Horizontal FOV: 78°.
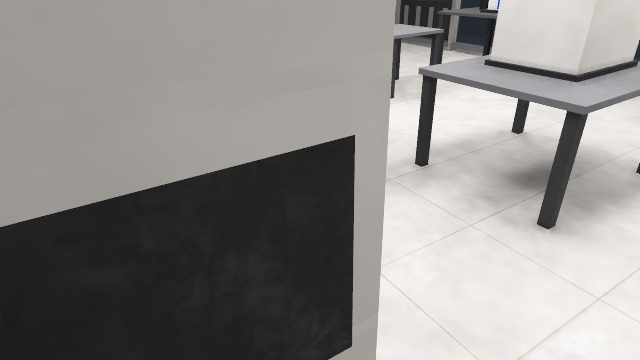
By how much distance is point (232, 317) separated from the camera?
22.14 inches

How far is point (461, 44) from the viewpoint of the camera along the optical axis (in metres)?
5.943

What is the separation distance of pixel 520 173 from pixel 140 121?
97.93 inches

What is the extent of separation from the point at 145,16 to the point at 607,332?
1.675 metres

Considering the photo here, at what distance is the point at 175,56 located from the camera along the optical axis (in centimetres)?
39.1

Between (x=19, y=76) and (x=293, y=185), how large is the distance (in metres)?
0.307

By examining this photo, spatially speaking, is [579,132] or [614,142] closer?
[579,132]

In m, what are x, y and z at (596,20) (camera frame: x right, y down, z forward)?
(1.292, -0.745, 1.853)

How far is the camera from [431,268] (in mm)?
1689

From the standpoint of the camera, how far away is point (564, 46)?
195.9 centimetres

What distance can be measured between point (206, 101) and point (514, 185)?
7.443 feet

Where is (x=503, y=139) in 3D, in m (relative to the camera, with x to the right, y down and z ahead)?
(1.357, -0.299, 2.933)

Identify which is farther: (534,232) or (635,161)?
(635,161)

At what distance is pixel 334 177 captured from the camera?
0.562m

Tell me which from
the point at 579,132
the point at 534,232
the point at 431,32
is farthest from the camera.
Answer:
the point at 431,32

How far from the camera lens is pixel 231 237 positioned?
1.669 feet

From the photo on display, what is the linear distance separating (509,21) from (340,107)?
207.6cm

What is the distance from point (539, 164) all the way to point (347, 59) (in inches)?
97.15

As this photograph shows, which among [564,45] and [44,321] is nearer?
[44,321]

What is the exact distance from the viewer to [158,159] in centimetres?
42.1

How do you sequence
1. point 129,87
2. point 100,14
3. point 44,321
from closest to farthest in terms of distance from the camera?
point 100,14 → point 129,87 → point 44,321

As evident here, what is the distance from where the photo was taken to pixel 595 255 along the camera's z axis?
173.5 centimetres

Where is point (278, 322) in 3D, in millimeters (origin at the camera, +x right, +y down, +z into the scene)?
(-65, 222, 616)
